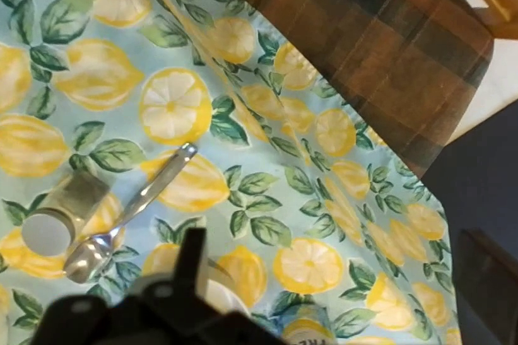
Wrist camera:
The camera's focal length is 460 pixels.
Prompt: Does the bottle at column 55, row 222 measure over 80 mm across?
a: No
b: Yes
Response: a

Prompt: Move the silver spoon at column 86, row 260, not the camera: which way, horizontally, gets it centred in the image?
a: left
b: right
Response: b

